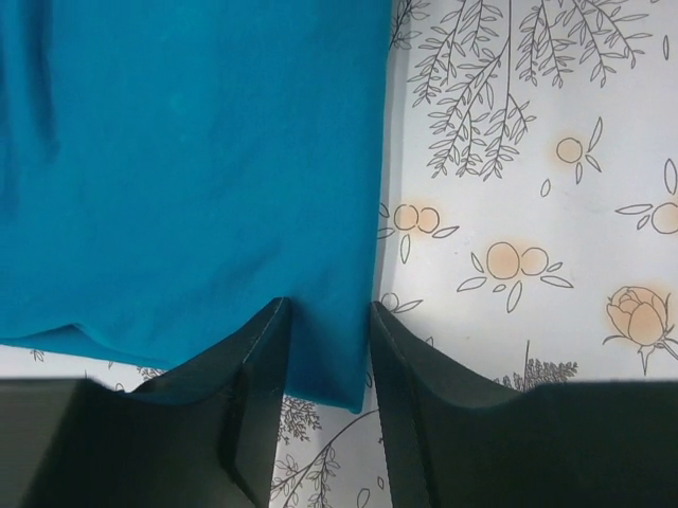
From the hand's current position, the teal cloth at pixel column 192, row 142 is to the left.
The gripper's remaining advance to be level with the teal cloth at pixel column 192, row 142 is 56 millimeters.
